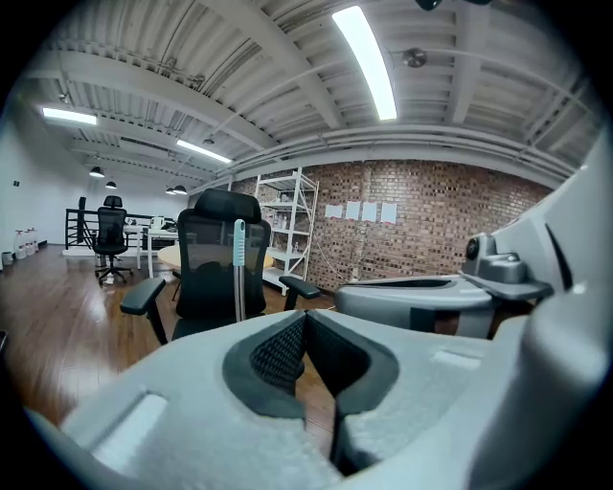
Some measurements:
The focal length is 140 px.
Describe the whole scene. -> A wide-angle view from a gripper shows a bright, open workspace with a wooden floor, a white beamed ceiling and a brick wall. A black mesh office chair stands in front of the gripper, with white shelves behind it. Another black chair and some tables are further back on the left.
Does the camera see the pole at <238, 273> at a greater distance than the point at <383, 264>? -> No
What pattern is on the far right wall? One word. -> Brick
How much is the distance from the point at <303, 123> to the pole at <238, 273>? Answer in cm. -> Roughly 302 cm
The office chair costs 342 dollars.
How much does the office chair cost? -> 342 dollars
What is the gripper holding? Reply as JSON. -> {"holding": null}
